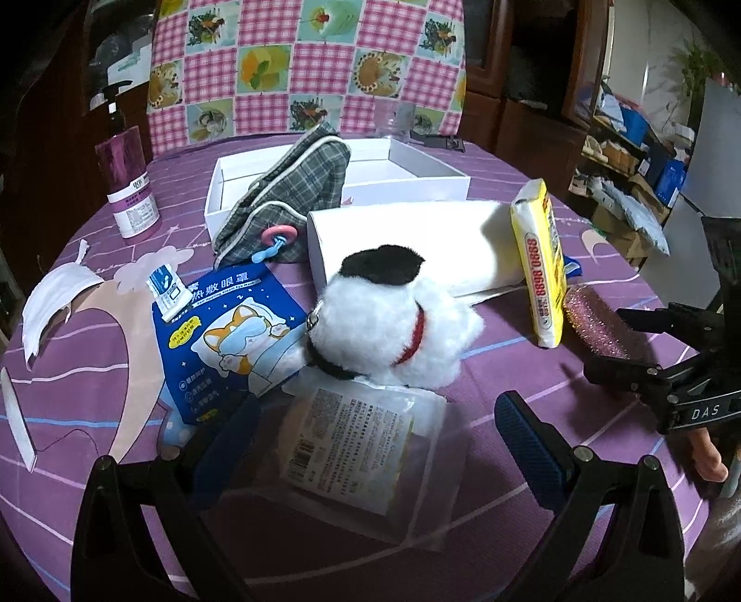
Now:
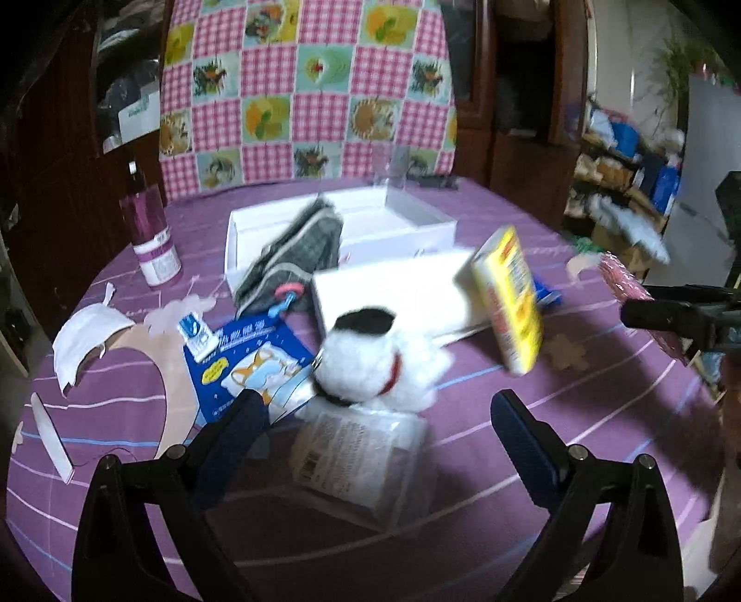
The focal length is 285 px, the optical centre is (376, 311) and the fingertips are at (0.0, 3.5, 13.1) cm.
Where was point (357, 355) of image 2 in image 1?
[370, 309]
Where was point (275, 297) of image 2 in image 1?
[262, 241]
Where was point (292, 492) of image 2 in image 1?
[279, 493]
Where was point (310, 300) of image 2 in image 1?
[304, 245]
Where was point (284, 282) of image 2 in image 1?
[273, 223]
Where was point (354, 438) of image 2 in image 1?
[359, 422]
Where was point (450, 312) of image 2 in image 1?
[478, 267]
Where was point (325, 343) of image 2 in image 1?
[326, 295]
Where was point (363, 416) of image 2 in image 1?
[370, 392]
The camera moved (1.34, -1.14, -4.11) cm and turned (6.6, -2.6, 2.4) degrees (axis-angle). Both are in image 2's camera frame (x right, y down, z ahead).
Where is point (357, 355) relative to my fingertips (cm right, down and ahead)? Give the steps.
Match in image 1: (370, 309)
Lens distortion: small
Without the rotation = (370, 309) rotated by (-6.6, 2.6, -2.4) degrees = (384, 342)
Shift in x = 384 − 357 = 27 px
Pixels from centre = 384 − 376 = 8 px
Depth = (focal length × move right − pixels from centre × move ahead) ÷ shift = (285 × 1.34 − 8 × (-4.11)) ÷ 27 = (381.9 − (-32.88)) ÷ 27 = 414.78 ÷ 27 = 15.4 cm
Right of the camera = (x − centre x) × depth ÷ focal length = (357 − 376) × 15.4 ÷ 285 = -1.0 cm
Down from the camera = (y − centre y) × depth ÷ focal length = (355 − 311) × 15.4 ÷ 285 = 2.4 cm
From the fingertips = (right, down, depth) − fingertips = (-1.0, 2.4, 15.4) − (0.0, 3.5, 13.1) = (-1.0, -1.1, 2.3) cm
Between the fingers? no
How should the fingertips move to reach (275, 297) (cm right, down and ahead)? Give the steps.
Match in image 1: (262, 241)
Lens distortion: too large to triangulate
Depth by eye ≈ 22.9 cm
Right of the camera ≈ -8.5 cm
Down from the camera ≈ -1.1 cm
From the fingertips = (right, down, depth) − fingertips = (-8.5, -1.1, 22.9) − (0.0, 3.5, 13.1) = (-8.5, -4.6, 9.8) cm
Between the fingers? no
